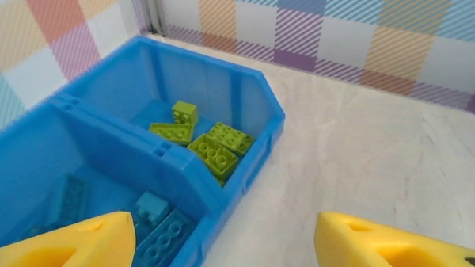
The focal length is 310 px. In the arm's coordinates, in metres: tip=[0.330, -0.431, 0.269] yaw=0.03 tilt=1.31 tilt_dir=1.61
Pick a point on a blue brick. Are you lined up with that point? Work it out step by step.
Blue brick: at (155, 254)
Where the gripper would land if it went straight down: below the image
Gap right in the image ≈ -0.080 m
Gap up in the image ≈ 0.094 m
Image right, in the arm's axes = (cos(yaw), sin(yaw)) = (cos(0.03), sin(0.03)) = (1.000, 0.030)
Image up, in the arm's axes = (-sin(yaw), cos(yaw)) = (-0.030, 1.000)
Move = gap right × image right + gap up × image up = -0.080 × (1.000, 0.030) + 0.094 × (-0.030, 1.000) = (-0.083, 0.092) m
Target = tip + move = (0.330, -0.431) + (-0.083, 0.092) = (0.247, -0.339) m
Distance to move = √((-0.083)² + 0.092²) = 0.124 m
Lined up (within 0.02 m)? 0.124 ≥ 0.02, so no
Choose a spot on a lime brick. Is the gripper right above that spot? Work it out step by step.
Lime brick: at (184, 113)
Where the gripper would land if it went straight down: below the image
Gap right in the image ≈ -0.062 m
Gap up in the image ≈ 0.288 m
Image right, in the arm's axes = (cos(yaw), sin(yaw)) = (cos(0.03), sin(0.03)) = (1.000, 0.030)
Image up, in the arm's axes = (-sin(yaw), cos(yaw)) = (-0.030, 1.000)
Move = gap right × image right + gap up × image up = -0.062 × (1.000, 0.030) + 0.288 × (-0.030, 1.000) = (-0.071, 0.286) m
Target = tip + move = (0.330, -0.431) + (-0.071, 0.286) = (0.259, -0.145) m
Distance to move = √((-0.071)² + 0.286²) = 0.295 m
Lined up (within 0.02 m)? 0.295 ≥ 0.02, so no
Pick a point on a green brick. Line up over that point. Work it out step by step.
Green brick: at (234, 139)
Where the gripper would land if it went straight down: below the image
Gap right in the image ≈ 0.006 m
Gap up in the image ≈ 0.249 m
Image right, in the arm's axes = (cos(yaw), sin(yaw)) = (cos(0.03), sin(0.03)) = (1.000, 0.030)
Image up, in the arm's axes = (-sin(yaw), cos(yaw)) = (-0.030, 1.000)
Move = gap right × image right + gap up × image up = 0.006 × (1.000, 0.030) + 0.249 × (-0.030, 1.000) = (-0.001, 0.249) m
Target = tip + move = (0.330, -0.431) + (-0.001, 0.249) = (0.329, -0.182) m
Distance to move = √((-0.001)² + 0.249²) = 0.249 m
Lined up before moving (within 0.02 m)? 0.249 ≥ 0.02, so no
